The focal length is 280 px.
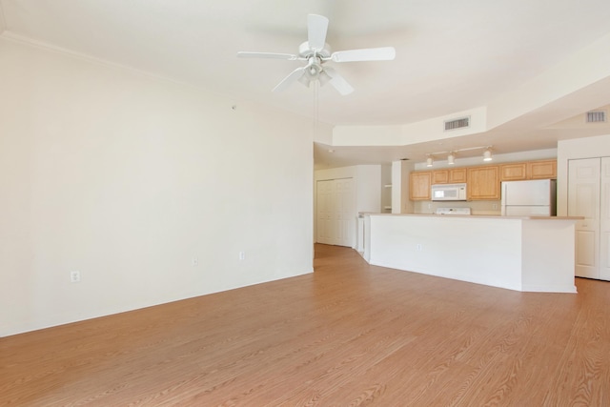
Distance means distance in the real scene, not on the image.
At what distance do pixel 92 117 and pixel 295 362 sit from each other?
3.14 m

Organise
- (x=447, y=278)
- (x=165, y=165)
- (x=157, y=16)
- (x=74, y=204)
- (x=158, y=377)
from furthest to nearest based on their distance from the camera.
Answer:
(x=447, y=278) → (x=165, y=165) → (x=74, y=204) → (x=157, y=16) → (x=158, y=377)

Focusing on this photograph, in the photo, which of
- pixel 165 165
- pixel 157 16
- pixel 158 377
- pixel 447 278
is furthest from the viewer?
pixel 447 278

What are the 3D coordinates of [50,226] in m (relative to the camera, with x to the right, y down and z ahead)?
(-2.49, 0.22, 2.78)

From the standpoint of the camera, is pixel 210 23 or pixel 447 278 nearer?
pixel 210 23

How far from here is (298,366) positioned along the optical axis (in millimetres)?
2109

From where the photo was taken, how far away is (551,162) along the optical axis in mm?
5254

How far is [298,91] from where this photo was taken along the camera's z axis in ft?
12.7

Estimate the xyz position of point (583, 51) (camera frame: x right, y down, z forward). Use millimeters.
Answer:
(2716, -1477, 2775)

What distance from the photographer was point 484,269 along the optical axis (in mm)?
4324

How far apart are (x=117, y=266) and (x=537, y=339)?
165 inches

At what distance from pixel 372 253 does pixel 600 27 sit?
4.36 metres

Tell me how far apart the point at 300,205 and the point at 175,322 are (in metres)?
2.65

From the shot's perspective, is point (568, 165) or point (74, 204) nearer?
point (74, 204)

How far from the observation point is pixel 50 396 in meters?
1.78

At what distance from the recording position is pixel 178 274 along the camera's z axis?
11.8ft

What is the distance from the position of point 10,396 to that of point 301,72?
3126 millimetres

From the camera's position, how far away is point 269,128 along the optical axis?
177 inches

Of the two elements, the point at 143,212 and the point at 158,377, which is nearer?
the point at 158,377

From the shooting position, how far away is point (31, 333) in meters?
2.65

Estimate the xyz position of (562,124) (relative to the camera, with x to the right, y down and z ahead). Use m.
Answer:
(3.81, -1.17, 4.21)

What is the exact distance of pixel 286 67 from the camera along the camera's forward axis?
3.15 metres

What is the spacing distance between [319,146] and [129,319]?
4023mm
